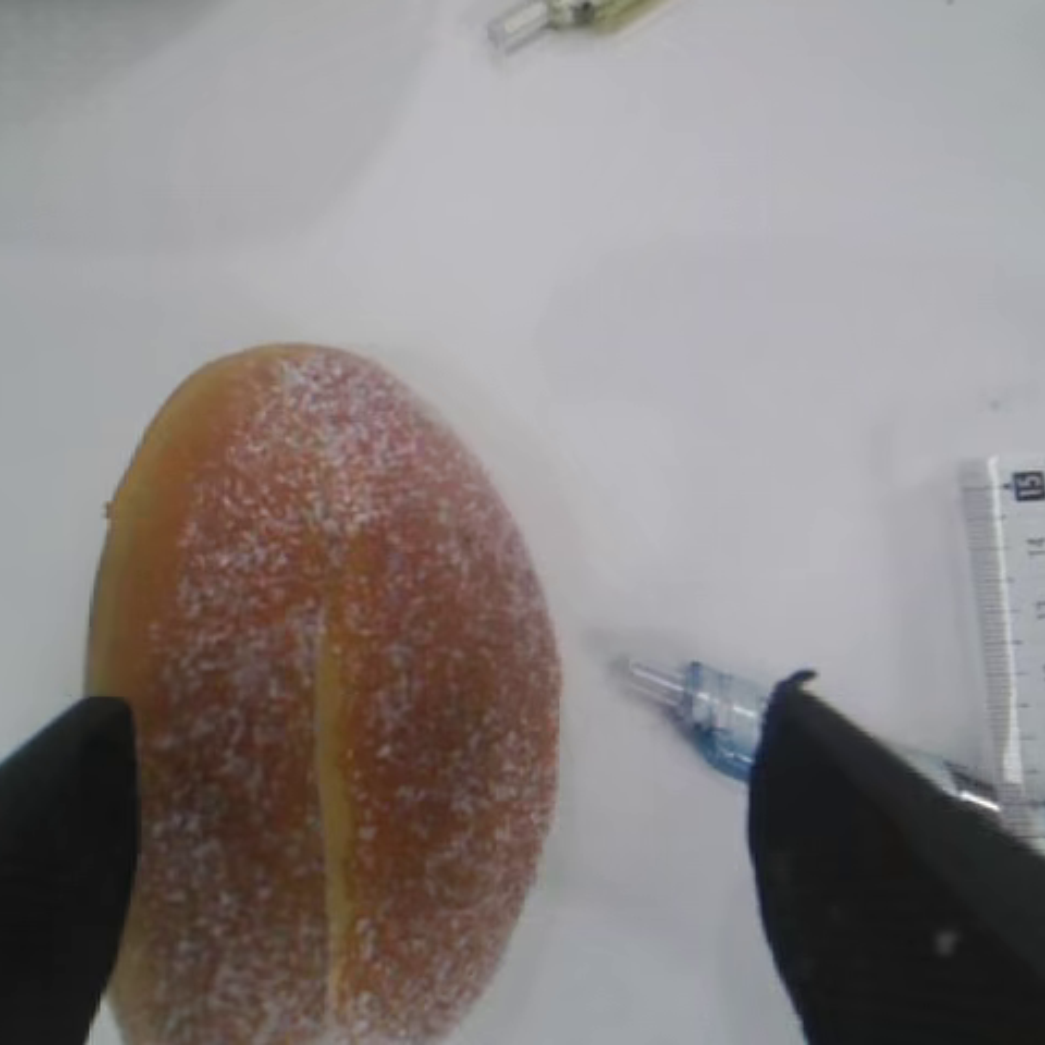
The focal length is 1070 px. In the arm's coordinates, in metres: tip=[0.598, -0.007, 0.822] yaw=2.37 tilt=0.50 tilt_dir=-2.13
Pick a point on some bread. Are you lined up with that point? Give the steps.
Bread: pixel (336, 699)
Where the gripper would land: (451, 753)
Gap right in the image ~ -0.013 m
Gap up in the image ~ 0.007 m
Image right, in the arm's axes = (cos(yaw), sin(yaw)) = (cos(2.37), sin(2.37)) = (-0.717, 0.697)
Image up, in the arm's axes = (-sin(yaw), cos(yaw)) = (-0.697, -0.717)
Move = gap right * image right + gap up * image up = -0.013 * (-0.717, 0.697) + 0.007 * (-0.697, -0.717) = (0.004, -0.014) m
New position = tip + move = (0.598, -0.007) + (0.004, -0.014) = (0.602, -0.021) m
Distance to move = sqrt(0.004**2 + (-0.014)**2) = 0.015 m
Lined up (within 0.02 m)? 0.015 < 0.02, so yes
